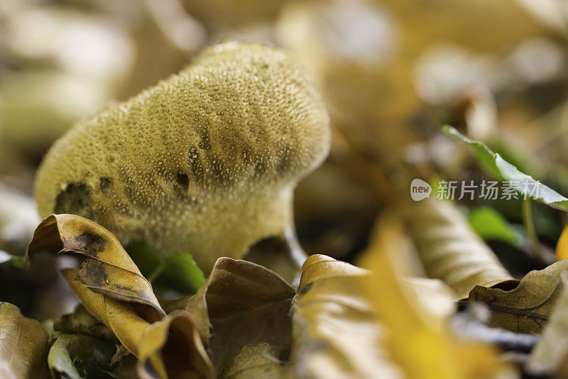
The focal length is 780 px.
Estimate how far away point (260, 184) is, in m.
0.13
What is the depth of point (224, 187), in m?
0.13
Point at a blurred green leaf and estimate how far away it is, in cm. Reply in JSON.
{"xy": [167, 268], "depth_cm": 13.5}
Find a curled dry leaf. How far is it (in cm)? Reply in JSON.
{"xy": [96, 260], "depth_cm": 12.4}
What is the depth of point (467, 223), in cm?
16.1
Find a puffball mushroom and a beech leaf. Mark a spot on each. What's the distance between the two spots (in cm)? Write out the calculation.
Puffball mushroom: pixel (195, 155), depth: about 12.4 cm
Beech leaf: pixel (242, 309), depth: about 12.6 cm
Difference across the image: about 2.6 cm
Depth difference = 12.6 - 12.4 = 0.2 cm
Total distance = sqrt(difference across the image^2 + depth difference^2) = sqrt(2.6^2 + 0.2^2) = 2.6 cm
